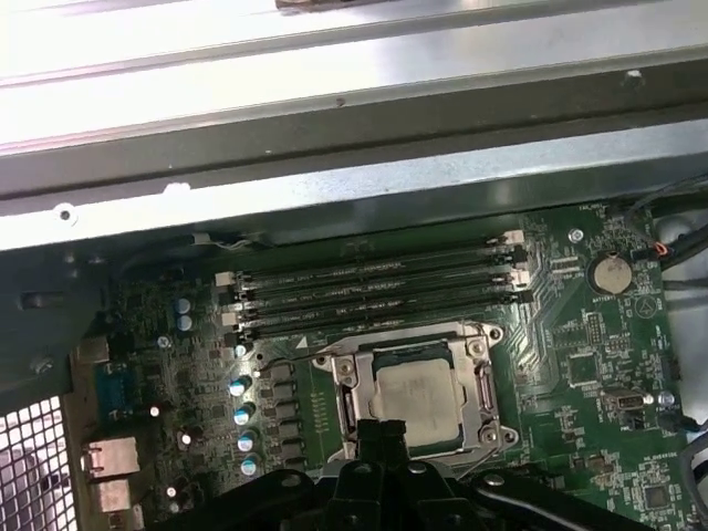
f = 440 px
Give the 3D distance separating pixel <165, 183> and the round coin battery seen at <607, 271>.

0.226 metres

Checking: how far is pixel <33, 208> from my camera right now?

0.087 metres

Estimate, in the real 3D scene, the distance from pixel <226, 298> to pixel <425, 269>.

0.104 metres

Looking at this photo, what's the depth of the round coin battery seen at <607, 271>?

0.231 metres

